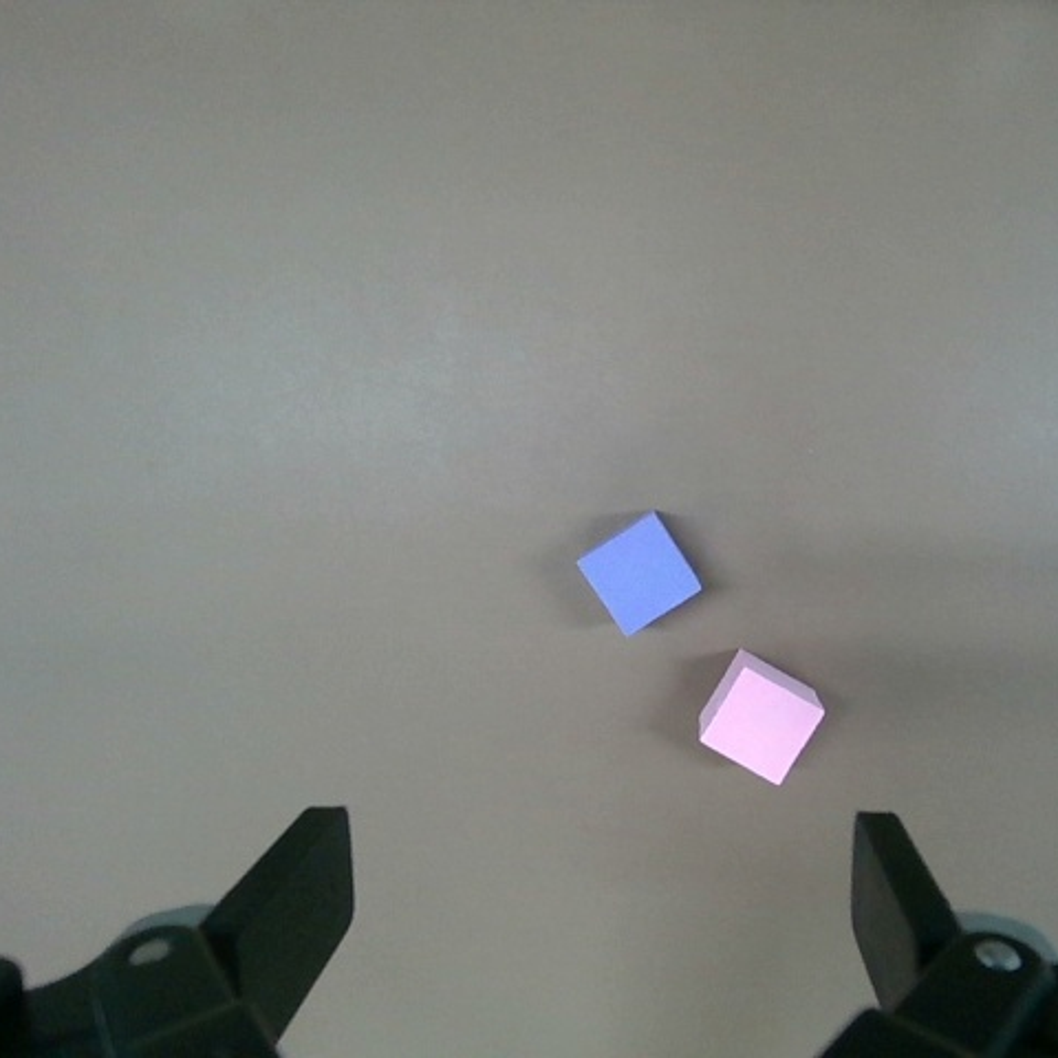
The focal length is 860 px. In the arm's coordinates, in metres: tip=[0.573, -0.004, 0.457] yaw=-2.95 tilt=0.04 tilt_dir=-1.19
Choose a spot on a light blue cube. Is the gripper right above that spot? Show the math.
Light blue cube: pixel (635, 571)
Where the gripper would land: (645, 604)
Gap right in the image: about -0.006 m
Gap up in the image: about 0.023 m
Image right, in the arm's axes = (cos(yaw), sin(yaw)) = (cos(-2.95), sin(-2.95)) = (-0.982, -0.190)
Image up, in the arm's axes = (-sin(yaw), cos(yaw)) = (0.190, -0.982)
Move = gap right * image right + gap up * image up = -0.006 * (-0.982, -0.190) + 0.023 * (0.190, -0.982) = (0.010, -0.021) m
Target = tip + move = (0.573, -0.004) + (0.010, -0.021) = (0.583, -0.025) m
Length of the move = sqrt(0.010^2 + (-0.021)^2) = 0.023 m
Lined up (within 0.02 m)? 0.023 >= 0.02, so no
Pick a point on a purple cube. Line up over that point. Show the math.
Purple cube: pixel (763, 715)
Where the gripper would land: (645, 604)
Gap right in the image: about 0.078 m
Gap up in the image: about -0.075 m
Image right, in the arm's axes = (cos(yaw), sin(yaw)) = (cos(-2.95), sin(-2.95)) = (-0.982, -0.190)
Image up, in the arm's axes = (-sin(yaw), cos(yaw)) = (0.190, -0.982)
Move = gap right * image right + gap up * image up = 0.078 * (-0.982, -0.190) + (-0.075) * (0.190, -0.982) = (-0.091, 0.059) m
Target = tip + move = (0.573, -0.004) + (-0.091, 0.059) = (0.482, 0.055) m
Length of the move = sqrt((-0.091)^2 + 0.059^2) = 0.108 m
Lined up before moving (within 0.02 m)? 0.108 >= 0.02, so no
